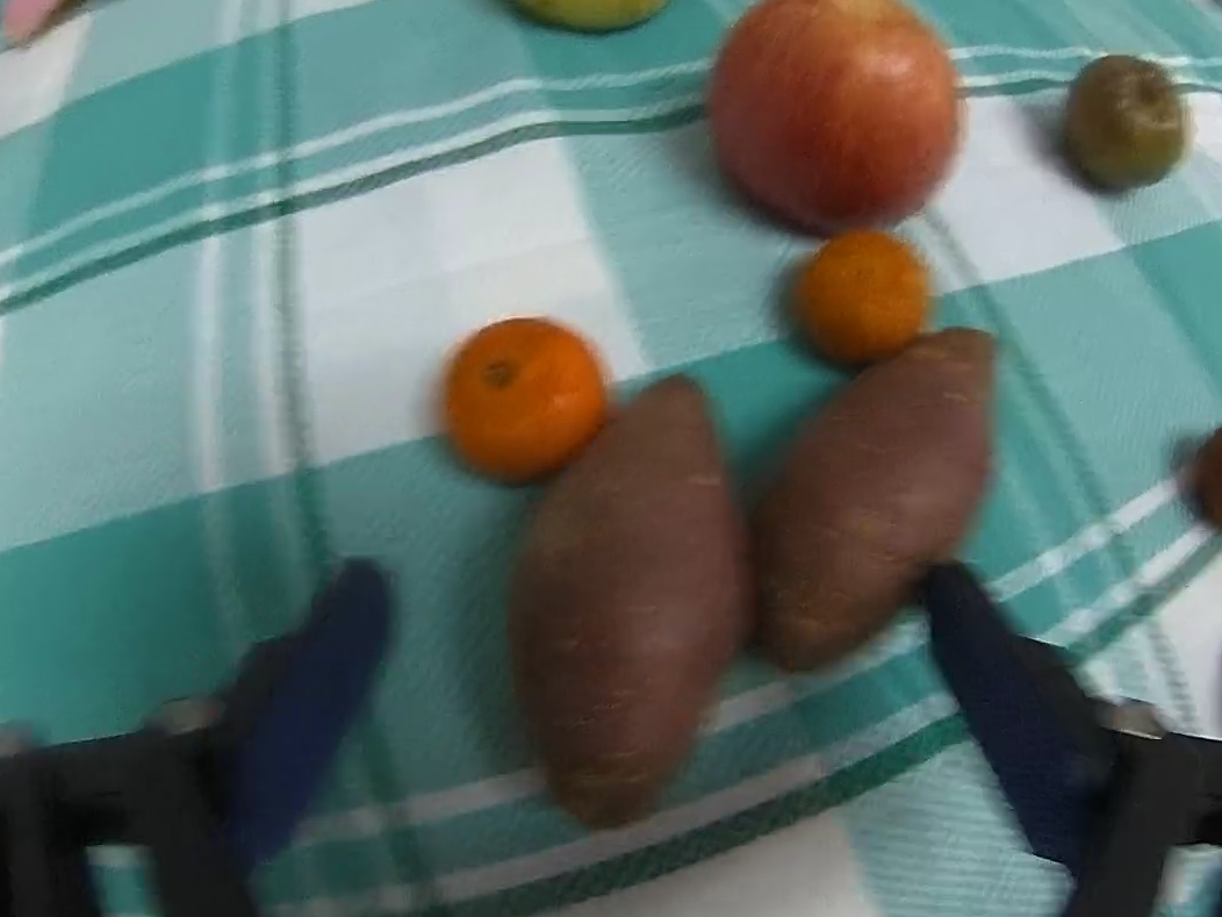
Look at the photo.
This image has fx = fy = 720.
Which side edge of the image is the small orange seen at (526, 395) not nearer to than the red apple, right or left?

right

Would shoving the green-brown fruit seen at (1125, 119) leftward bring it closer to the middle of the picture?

yes

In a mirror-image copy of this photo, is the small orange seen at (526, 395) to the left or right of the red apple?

right

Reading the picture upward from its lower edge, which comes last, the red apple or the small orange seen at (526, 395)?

the red apple

